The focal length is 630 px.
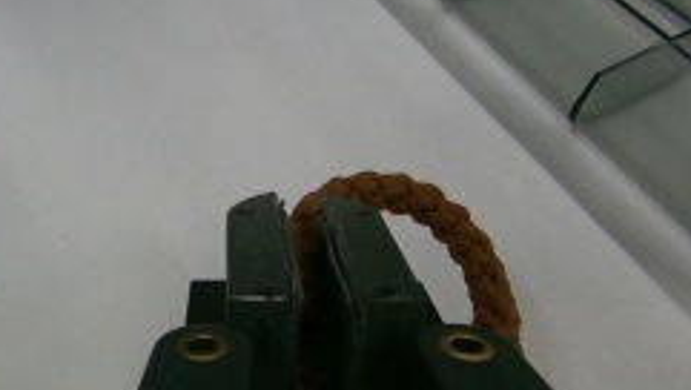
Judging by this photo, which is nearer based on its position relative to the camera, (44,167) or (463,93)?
(44,167)

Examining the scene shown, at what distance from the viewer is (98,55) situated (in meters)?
0.182

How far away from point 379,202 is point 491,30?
0.117 metres

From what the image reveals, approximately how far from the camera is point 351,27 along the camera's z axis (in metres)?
0.203

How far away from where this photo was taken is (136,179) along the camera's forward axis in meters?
0.159

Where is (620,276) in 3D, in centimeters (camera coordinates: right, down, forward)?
(6.6, 2.0, 16.3)

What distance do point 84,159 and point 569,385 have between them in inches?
5.12

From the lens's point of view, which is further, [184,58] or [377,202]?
[184,58]

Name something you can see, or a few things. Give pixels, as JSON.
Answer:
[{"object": "brown ring", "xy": [440, 242]}]

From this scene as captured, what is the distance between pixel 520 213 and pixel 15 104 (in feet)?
0.466

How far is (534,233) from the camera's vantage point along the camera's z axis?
0.167 metres

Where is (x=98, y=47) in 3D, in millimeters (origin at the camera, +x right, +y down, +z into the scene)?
(-76, -46, 184)

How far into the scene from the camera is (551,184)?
0.580ft

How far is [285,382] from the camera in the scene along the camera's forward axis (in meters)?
0.075

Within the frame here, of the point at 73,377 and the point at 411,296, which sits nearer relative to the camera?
the point at 411,296

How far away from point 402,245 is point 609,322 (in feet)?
0.164

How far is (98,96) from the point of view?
0.173 meters

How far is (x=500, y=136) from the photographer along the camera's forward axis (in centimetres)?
18.4
